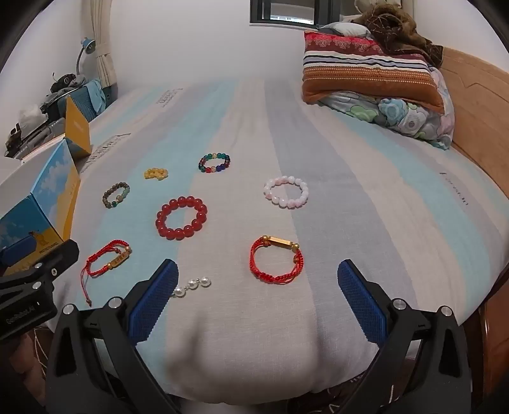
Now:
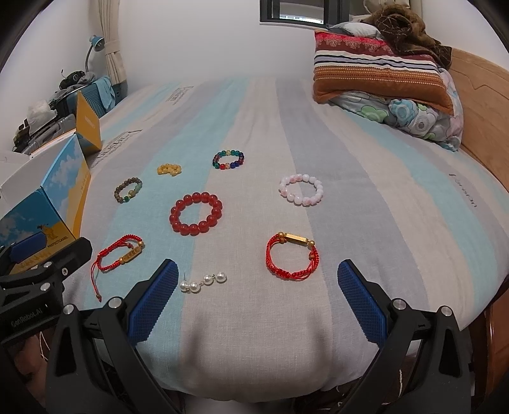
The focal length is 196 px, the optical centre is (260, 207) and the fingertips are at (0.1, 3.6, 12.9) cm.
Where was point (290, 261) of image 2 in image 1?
[274, 265]
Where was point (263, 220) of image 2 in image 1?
[246, 224]
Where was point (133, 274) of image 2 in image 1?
[120, 280]
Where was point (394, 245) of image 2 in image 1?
[382, 247]
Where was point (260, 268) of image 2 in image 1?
[242, 272]
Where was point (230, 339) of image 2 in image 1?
[213, 343]
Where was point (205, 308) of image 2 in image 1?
[189, 313]
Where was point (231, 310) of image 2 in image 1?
[214, 314]
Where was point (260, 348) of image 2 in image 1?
[243, 353]
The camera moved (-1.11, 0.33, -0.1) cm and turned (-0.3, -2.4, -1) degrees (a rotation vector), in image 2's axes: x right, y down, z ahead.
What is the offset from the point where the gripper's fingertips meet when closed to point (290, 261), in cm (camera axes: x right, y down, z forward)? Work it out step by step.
Same point in image 1: (274, 265)
Lens distortion: small
With the camera's turn undone = (274, 265) rotated by (0.3, 2.4, 1) degrees = (281, 264)
Shift in x = 281 − 290 = -9 px, too small to triangulate
Estimated depth ≈ 21.2 cm
Right of the camera ≈ 3.4 cm
Down from the camera ≈ 6.0 cm
From the fingertips = (right, down, depth) − fingertips = (3.4, 6.0, 21.2) − (0.1, 3.6, 12.9) = (3.3, 2.4, 8.3) cm
Between the fingers? no
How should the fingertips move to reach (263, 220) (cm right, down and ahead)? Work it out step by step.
Same point in image 1: (246, 224)
Lens distortion: small
With the camera's turn undone = (246, 224) rotated by (0.3, 2.4, 1) degrees = (254, 223)
Shift in x = 254 − 263 = -9 px, too small to triangulate
Estimated depth ≈ 25.6 cm
Right of the camera = (x − centre x) × depth ÷ focal length = (263 − 260) × 25.6 ÷ 196 = 0.4 cm
Down from the camera = (y − centre y) × depth ÷ focal length = (220 − 207) × 25.6 ÷ 196 = 1.7 cm
From the fingertips = (right, down, depth) − fingertips = (0.4, 1.7, 25.6) − (0.1, 3.6, 12.9) = (0.3, -1.9, 12.7) cm
Between the fingers? no
